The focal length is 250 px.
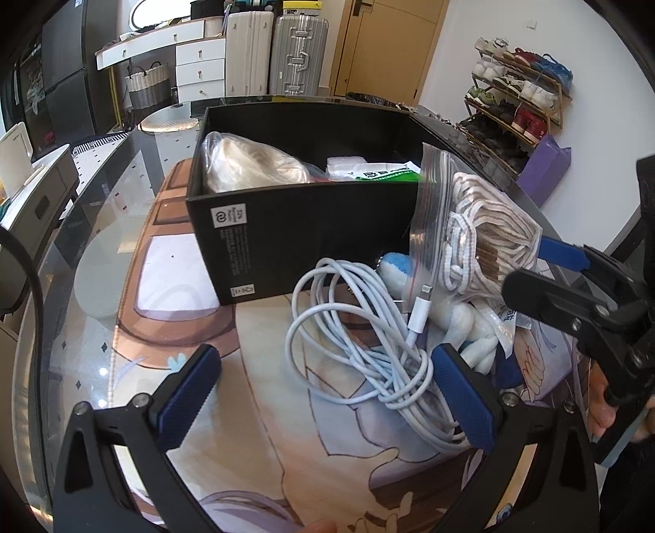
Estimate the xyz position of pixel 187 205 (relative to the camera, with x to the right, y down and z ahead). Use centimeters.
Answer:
(-4.9, -2.4, 7.7)

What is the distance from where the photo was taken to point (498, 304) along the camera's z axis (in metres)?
0.124

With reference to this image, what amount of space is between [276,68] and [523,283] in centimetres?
180.0

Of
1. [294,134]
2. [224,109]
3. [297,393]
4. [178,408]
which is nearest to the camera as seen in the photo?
[178,408]

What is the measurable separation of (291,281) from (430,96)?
2600 mm

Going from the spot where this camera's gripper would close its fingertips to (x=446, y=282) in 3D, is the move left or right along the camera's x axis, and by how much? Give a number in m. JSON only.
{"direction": "right", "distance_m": 0.056}

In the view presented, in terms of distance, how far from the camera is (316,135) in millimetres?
179

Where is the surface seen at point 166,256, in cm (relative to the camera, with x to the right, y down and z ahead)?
(-10.7, -1.1, 14.3)

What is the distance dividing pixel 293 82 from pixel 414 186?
1735 millimetres

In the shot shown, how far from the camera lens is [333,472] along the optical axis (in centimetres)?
8.9

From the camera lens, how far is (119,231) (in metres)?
0.153

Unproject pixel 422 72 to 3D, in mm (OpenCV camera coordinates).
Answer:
(932, -1932, 1722)

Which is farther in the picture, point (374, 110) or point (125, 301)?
point (374, 110)

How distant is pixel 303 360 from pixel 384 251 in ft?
0.245

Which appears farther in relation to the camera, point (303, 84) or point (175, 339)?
point (303, 84)

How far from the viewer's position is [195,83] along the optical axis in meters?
1.144

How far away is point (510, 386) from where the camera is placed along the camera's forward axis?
0.124 meters

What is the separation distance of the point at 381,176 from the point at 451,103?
2288 mm

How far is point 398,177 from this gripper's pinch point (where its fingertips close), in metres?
0.123

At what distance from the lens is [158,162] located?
0.716ft

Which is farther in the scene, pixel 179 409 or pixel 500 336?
pixel 500 336

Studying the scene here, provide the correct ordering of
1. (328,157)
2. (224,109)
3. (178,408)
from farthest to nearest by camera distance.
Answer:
(328,157) > (224,109) > (178,408)

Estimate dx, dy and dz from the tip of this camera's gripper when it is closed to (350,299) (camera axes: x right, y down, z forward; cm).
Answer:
(1.4, -1.9, 1.6)

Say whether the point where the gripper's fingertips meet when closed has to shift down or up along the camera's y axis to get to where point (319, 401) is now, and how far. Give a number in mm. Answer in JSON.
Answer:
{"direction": "down", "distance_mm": 27}

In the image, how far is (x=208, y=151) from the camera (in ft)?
0.331

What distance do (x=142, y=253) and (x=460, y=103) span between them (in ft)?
7.691

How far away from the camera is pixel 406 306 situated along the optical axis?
0.361 feet
